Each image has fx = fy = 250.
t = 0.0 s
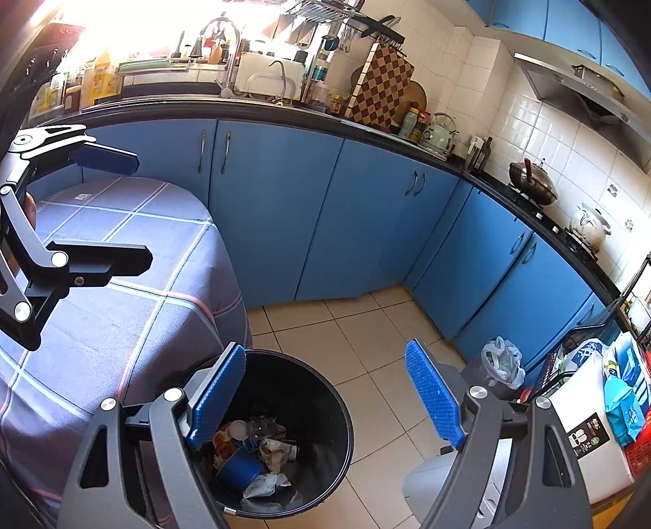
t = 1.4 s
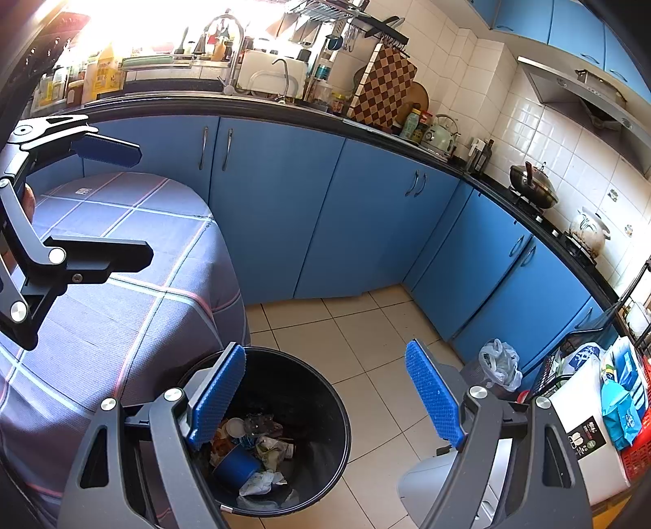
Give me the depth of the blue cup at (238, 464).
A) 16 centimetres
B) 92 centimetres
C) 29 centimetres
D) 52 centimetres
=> C) 29 centimetres
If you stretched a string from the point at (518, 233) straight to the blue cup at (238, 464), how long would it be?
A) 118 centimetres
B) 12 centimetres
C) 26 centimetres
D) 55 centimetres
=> A) 118 centimetres
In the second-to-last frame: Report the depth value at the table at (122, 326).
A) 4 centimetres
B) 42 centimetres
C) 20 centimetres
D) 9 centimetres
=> C) 20 centimetres
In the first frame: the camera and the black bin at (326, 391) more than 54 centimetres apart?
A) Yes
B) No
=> B) No
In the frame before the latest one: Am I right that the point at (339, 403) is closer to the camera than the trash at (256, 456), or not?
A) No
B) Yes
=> B) Yes
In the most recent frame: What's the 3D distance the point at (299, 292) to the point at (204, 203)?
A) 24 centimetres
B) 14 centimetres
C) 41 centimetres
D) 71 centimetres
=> D) 71 centimetres
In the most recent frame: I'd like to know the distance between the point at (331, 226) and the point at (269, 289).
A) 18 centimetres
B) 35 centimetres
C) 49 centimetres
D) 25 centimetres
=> B) 35 centimetres
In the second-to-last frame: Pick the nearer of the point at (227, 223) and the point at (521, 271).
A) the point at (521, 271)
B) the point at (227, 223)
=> B) the point at (227, 223)
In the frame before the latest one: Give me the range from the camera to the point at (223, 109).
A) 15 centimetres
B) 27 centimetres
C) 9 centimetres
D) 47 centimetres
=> D) 47 centimetres
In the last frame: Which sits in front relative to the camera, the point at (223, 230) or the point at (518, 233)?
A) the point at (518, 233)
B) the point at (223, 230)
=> B) the point at (223, 230)
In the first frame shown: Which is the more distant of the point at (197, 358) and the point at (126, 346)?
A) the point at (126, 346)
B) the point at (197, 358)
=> B) the point at (197, 358)
